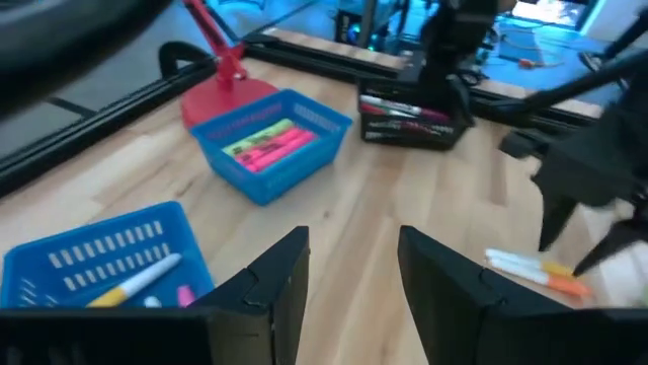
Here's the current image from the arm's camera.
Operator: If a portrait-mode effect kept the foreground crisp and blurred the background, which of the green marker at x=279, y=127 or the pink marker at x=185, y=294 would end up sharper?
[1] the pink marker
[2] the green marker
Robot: 1
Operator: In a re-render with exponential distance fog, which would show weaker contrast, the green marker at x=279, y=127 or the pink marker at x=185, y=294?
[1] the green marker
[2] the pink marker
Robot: 1
